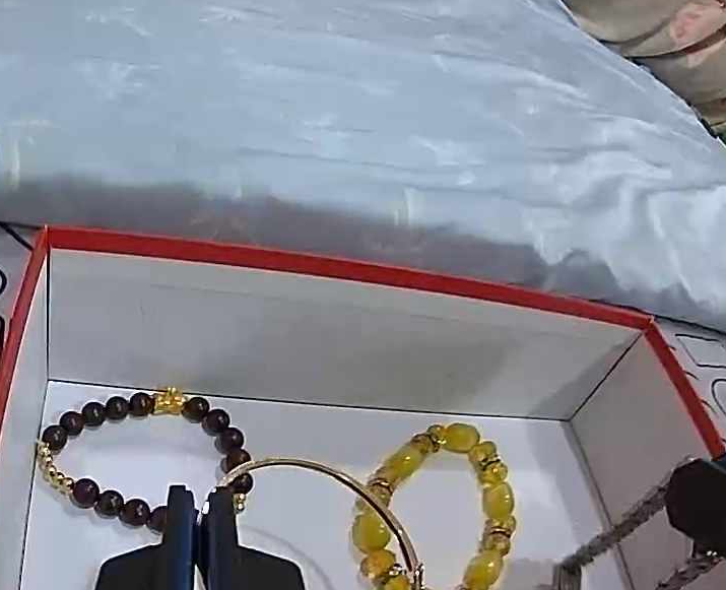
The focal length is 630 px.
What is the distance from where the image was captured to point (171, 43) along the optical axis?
0.34 metres

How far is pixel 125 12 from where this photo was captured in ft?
1.18

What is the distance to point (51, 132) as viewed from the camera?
0.23m

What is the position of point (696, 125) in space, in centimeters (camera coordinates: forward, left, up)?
(96.8, -60.7, 29.8)

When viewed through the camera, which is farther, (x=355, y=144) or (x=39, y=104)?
(x=355, y=144)

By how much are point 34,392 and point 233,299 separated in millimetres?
65

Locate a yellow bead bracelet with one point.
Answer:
[486, 484]

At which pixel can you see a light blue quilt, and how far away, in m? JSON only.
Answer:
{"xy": [178, 57], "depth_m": 0.328}

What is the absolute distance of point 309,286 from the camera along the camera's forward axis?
0.19m

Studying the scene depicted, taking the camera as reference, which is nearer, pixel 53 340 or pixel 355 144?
pixel 53 340

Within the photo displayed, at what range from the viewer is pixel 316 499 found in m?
0.20

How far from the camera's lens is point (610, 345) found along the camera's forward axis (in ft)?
0.80

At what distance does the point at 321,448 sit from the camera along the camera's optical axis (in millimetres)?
212

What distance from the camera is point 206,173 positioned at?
24.9 cm

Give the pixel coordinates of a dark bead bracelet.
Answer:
(137,412)

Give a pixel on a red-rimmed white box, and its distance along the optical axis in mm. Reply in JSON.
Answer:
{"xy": [342, 273], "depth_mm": 189}

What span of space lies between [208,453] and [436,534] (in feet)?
0.27

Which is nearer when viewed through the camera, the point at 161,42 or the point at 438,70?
the point at 161,42

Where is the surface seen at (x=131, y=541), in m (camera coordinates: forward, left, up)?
(0.160, 0.064, -0.071)

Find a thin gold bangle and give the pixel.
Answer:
[392,521]

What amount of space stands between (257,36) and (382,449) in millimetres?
300

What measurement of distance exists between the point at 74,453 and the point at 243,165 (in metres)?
0.14
